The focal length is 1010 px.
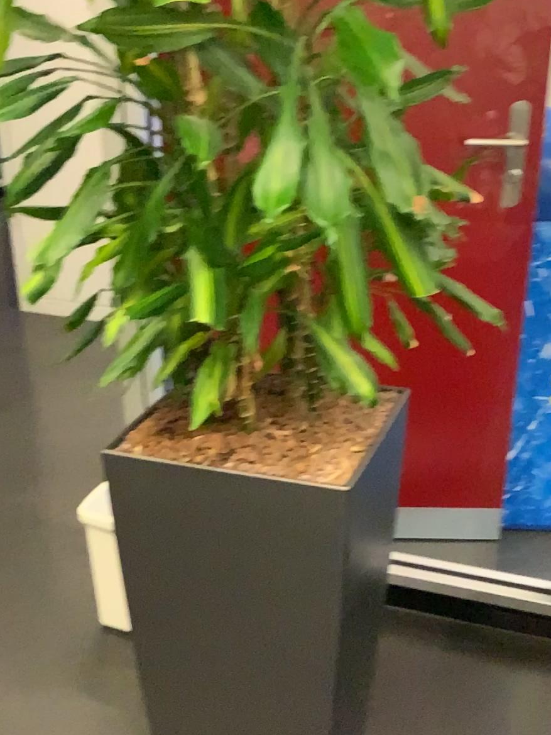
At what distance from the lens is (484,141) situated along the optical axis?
5.76 ft

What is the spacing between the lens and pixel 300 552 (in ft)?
4.77

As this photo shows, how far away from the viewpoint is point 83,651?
2.25 meters

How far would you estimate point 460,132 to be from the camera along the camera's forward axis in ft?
7.50

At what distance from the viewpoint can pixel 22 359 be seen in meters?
3.93

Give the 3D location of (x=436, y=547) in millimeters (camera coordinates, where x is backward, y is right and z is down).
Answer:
(-2636, 430, 477)

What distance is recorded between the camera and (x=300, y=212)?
1.26 m

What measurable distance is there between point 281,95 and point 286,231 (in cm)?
20

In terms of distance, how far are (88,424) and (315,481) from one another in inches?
82.2

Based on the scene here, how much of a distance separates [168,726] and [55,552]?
1001 mm

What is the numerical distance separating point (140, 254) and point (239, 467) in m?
0.33

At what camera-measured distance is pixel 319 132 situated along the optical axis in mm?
1182

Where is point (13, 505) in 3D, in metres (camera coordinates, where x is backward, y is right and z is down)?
(-2.86, -0.75, 0.39)

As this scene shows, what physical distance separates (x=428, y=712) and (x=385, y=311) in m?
0.88

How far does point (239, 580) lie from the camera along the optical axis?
1.52 metres

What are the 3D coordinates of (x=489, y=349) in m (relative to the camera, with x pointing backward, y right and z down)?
(-2.48, 0.53, -0.04)

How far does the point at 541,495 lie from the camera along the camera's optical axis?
2.68 meters
